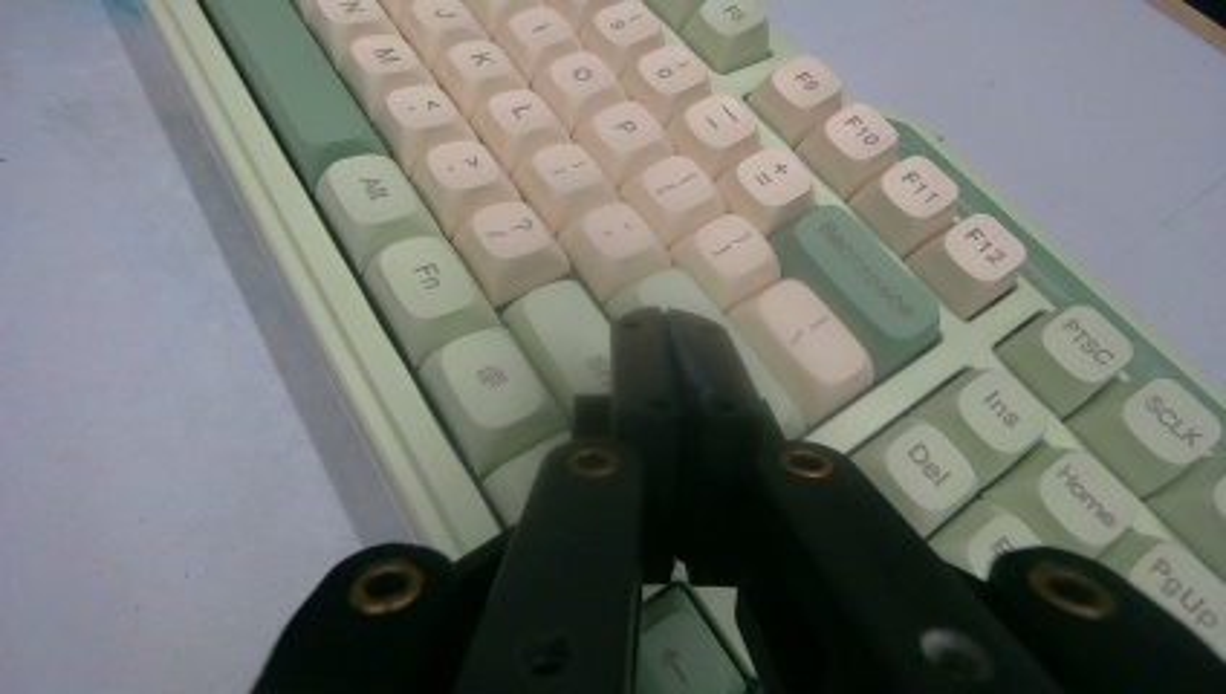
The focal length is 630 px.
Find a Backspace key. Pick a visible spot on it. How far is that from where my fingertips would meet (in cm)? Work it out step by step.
Where the fingertips would meet: pixel (661, 383), depth ≈ 11.2 cm
Backspace key: pixel (863, 290), depth ≈ 12.4 cm
Ahead = object depth - fingertip depth = 12.4 - 11.2 = 1.2 cm
Right of the fingertips ≈ 4.1 cm
Down from the fingertips ≈ -1.8 cm
Total distance = √(ahead² + right² + down²) = √(1.2² + 4.1² + (-1.8)²) = 4.6 cm
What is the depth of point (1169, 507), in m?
0.115
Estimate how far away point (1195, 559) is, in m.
0.105
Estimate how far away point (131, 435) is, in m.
0.117
